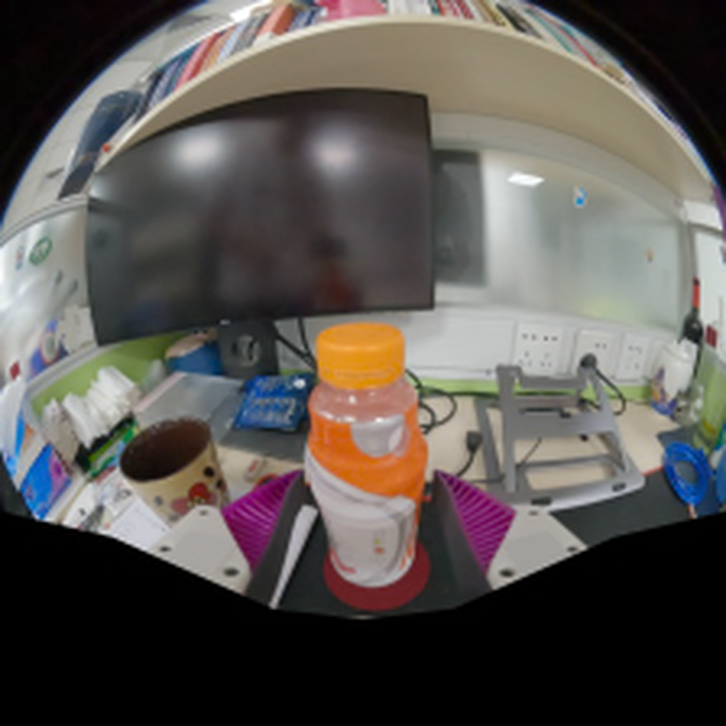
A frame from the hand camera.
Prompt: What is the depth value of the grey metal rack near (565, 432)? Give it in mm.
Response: 267 mm

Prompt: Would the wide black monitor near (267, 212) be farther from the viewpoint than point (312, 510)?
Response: Yes

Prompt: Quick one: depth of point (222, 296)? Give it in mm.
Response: 329 mm

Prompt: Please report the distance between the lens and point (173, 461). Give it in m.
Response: 0.205 m

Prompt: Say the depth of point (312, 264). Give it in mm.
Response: 329 mm

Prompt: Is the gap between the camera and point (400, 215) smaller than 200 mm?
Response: No

